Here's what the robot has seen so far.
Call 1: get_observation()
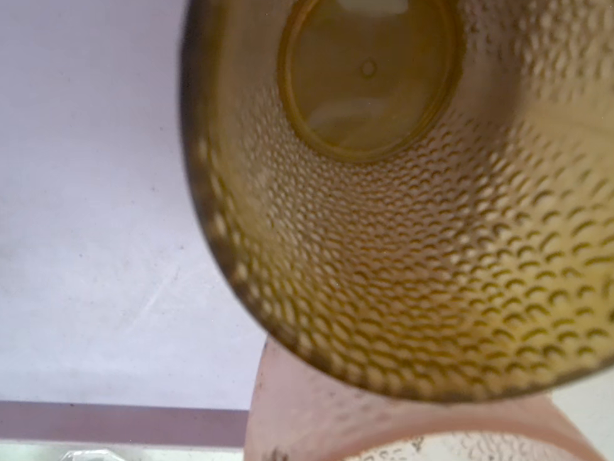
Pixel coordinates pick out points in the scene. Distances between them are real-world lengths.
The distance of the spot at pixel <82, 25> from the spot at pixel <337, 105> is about three inches.
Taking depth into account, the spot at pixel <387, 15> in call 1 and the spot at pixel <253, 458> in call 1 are four inches apart.
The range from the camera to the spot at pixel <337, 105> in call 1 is five inches.
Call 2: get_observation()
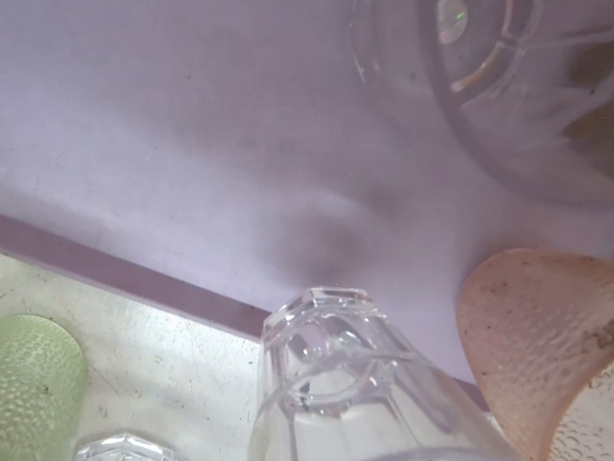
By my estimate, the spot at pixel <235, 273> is seven inches from the camera.
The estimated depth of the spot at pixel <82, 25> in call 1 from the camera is four inches.
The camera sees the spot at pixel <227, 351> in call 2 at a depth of eight inches.
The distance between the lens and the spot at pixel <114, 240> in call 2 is seven inches.
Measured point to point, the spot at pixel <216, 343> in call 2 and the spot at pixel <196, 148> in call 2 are three inches apart.
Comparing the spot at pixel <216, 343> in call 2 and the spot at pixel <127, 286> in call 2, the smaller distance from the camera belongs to the spot at pixel <127, 286> in call 2.
